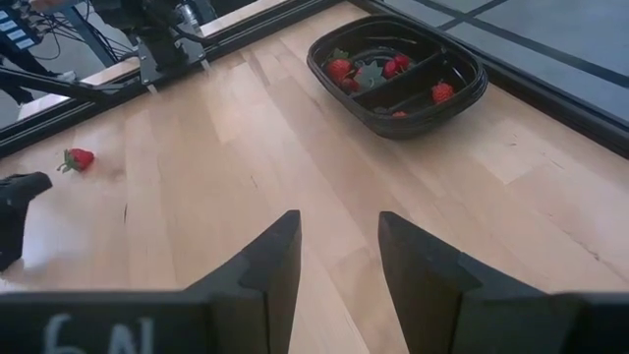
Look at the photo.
remaining end effector advance to the glossy black plastic tupperware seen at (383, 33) - 16.3 inches
the glossy black plastic tupperware sideways correction - right by 3.5 inches
wrist-cam vertical offset from the gripper axis to the glossy black plastic tupperware - up by 3.5 inches
